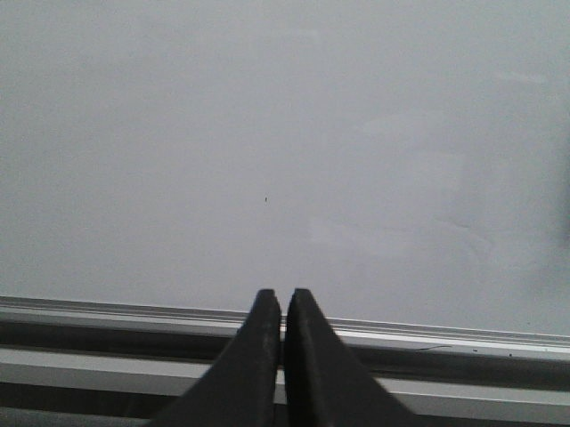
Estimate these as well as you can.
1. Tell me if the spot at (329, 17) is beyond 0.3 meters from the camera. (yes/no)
No.
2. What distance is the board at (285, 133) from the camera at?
It's 0.267 meters away.
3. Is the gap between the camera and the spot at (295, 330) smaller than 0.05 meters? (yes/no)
No.
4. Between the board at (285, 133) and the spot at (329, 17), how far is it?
It's about 0.070 meters.
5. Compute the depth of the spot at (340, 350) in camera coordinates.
Maybe 0.082 meters.
